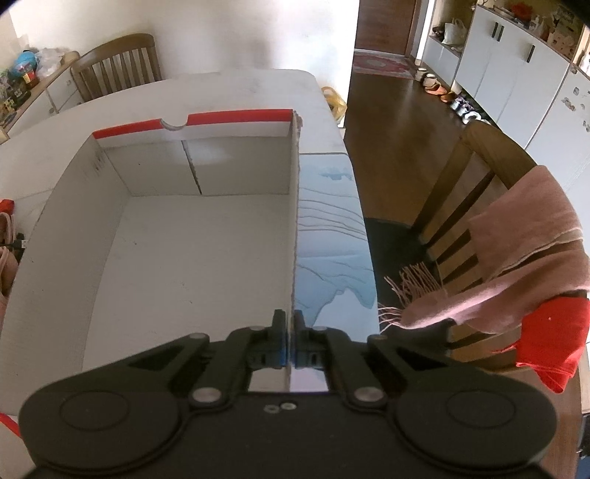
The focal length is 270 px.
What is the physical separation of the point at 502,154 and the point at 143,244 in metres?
0.600

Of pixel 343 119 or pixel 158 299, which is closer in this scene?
pixel 158 299

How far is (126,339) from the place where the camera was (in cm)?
20.7

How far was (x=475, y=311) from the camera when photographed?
47.9 centimetres

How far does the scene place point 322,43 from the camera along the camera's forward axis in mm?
950

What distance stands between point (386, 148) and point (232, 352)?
1.636 meters

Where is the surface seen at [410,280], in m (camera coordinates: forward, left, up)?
(0.636, -0.316, -0.051)

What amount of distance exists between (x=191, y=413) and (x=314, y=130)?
0.382 m

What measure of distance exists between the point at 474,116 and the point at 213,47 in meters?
1.853

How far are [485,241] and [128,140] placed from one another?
614mm

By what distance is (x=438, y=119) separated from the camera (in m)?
1.631

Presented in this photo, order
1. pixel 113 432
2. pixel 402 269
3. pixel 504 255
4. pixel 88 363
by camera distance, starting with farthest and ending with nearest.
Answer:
pixel 402 269 → pixel 504 255 → pixel 88 363 → pixel 113 432

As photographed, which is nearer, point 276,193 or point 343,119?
point 276,193

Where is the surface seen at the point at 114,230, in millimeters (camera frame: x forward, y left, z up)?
(257, 176, 32)

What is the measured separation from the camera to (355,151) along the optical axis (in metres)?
1.430

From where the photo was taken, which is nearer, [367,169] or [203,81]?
[203,81]

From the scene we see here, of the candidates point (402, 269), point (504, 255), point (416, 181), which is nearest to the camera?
point (504, 255)

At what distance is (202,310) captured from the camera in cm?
21.8

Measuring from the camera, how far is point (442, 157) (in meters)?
1.403

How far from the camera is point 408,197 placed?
1250mm

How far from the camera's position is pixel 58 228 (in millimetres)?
184

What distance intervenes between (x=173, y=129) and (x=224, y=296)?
152 mm

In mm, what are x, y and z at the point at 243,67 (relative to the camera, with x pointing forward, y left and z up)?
(1031, 168, 862)
